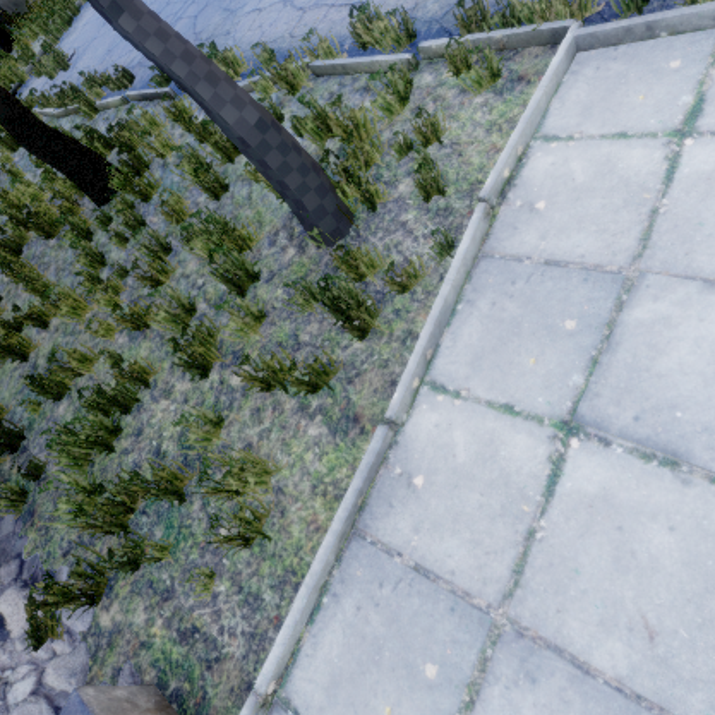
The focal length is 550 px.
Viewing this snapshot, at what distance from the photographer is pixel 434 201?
4206 mm

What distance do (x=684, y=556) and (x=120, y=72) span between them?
34.2ft

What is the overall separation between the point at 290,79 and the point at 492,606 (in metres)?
5.56

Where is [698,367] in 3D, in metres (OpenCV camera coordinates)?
(1.69, 0.04, 2.71)

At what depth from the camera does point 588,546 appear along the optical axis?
2.69 metres

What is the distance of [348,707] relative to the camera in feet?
9.80

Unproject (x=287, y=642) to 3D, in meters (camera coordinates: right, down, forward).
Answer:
(-0.40, 1.59, 3.18)

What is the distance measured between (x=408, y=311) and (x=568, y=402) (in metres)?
1.31

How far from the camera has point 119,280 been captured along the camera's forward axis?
6.33 m

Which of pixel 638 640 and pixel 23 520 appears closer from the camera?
pixel 638 640

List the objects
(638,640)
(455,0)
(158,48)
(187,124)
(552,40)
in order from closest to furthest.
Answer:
(638,640)
(158,48)
(552,40)
(455,0)
(187,124)

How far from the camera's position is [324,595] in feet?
10.9

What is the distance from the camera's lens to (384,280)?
148 inches

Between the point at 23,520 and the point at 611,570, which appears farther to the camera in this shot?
the point at 23,520

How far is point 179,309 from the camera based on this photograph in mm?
5166

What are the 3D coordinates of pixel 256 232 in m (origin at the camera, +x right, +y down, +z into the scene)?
(-0.96, -1.21, 5.17)

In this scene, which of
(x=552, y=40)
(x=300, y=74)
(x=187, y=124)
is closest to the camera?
(x=552, y=40)

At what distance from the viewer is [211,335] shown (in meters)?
4.88

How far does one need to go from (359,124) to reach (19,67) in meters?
15.3

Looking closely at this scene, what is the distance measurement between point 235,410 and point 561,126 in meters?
3.25

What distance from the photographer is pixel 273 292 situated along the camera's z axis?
479 cm

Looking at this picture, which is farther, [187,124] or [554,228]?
[187,124]

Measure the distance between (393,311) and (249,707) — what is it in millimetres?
2556
